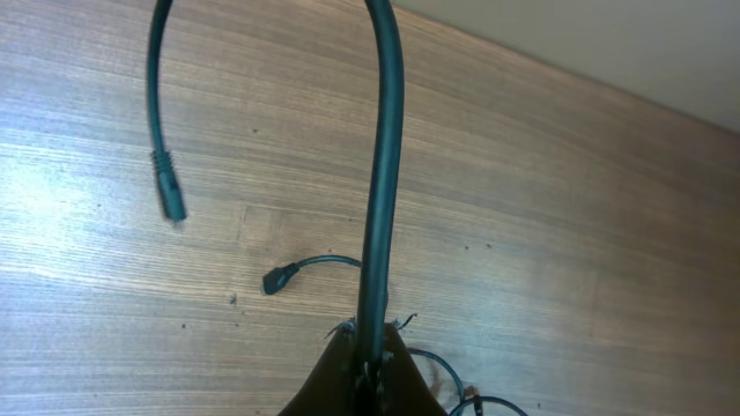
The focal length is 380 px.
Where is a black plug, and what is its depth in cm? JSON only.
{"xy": [275, 279], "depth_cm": 38.3}
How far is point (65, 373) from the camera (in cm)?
32.3
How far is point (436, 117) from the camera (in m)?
0.47
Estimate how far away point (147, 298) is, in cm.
34.9
